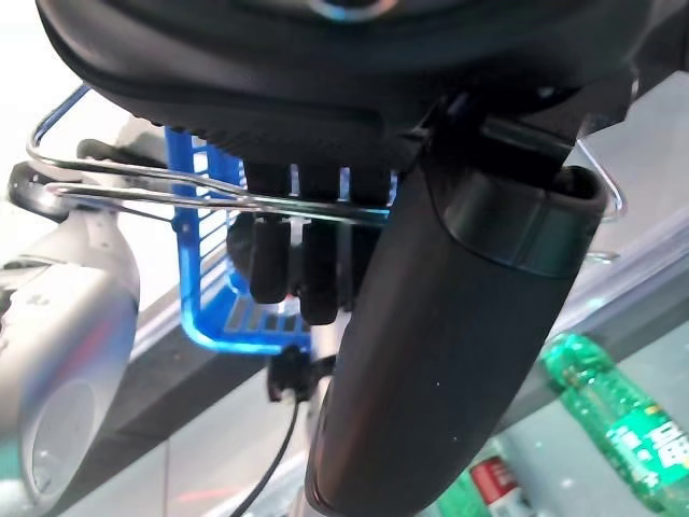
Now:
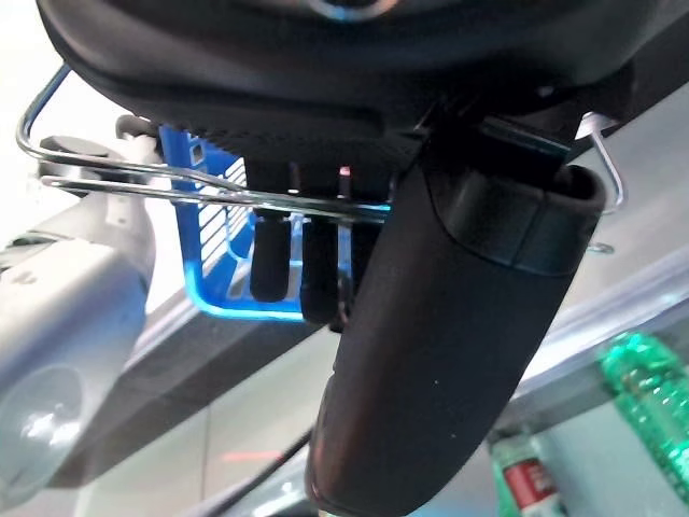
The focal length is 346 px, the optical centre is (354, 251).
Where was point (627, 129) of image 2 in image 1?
hidden
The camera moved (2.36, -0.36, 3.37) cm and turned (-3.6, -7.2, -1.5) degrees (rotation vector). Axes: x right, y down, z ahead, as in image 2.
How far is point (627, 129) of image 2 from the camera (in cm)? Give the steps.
In image 1: hidden, so can't triangulate
Estimated depth ~ 66.4 cm
